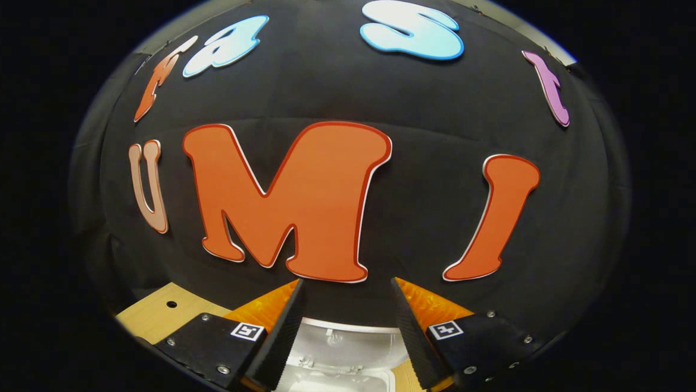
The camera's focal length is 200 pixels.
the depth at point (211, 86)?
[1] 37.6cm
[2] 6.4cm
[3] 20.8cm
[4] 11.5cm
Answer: [3] 20.8cm
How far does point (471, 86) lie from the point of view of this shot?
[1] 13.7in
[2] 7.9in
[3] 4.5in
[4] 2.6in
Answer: [2] 7.9in
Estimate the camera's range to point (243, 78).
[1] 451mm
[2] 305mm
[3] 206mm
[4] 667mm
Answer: [3] 206mm
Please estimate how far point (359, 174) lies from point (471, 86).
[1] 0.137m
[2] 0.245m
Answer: [2] 0.245m
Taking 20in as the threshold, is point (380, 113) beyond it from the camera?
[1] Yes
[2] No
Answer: [2] No
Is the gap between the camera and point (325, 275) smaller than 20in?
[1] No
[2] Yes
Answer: [2] Yes
